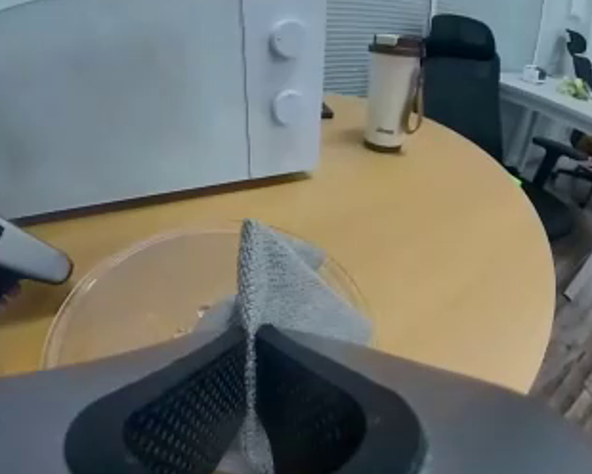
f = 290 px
[request] What's the range from the camera to point (14, 23)?
[reply] 14.6 cm.
[request] how far away is point (69, 274) from the camera in this shot
[reply] Close to 19.3 cm.
[request] Measure how far point (14, 23) and point (191, 211) are from each other.
[reply] About 28.5 cm, straight-line.
[request] Compare the depth of point (191, 211) and point (126, 65). Which is farther?
[reply] Point (191, 211) is further.
[request] I want the depth gap: how far behind point (302, 60) is point (510, 232)?
[reply] That's about 4.9 cm.
[request] Work out how far point (388, 25) is from the camera's viewpoint.
[reply] 99.1 cm, roughly.
